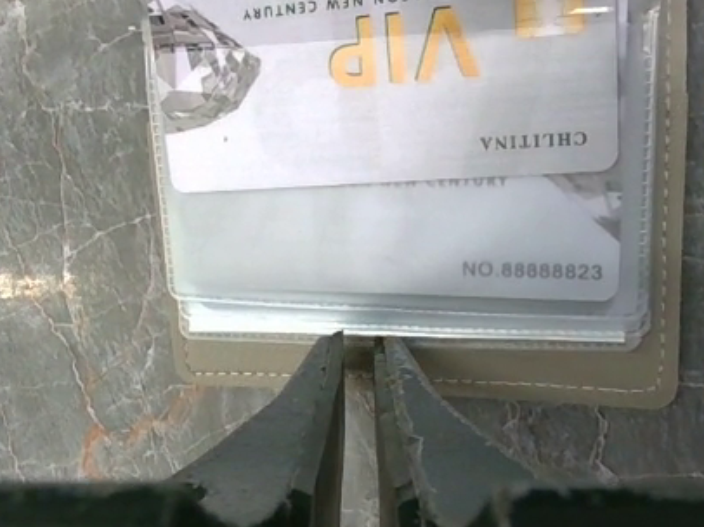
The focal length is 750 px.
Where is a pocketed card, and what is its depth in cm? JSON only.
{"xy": [356, 71], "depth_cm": 13.7}
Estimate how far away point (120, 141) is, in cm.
16.6
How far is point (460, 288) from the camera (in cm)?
14.1
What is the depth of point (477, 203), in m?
0.136
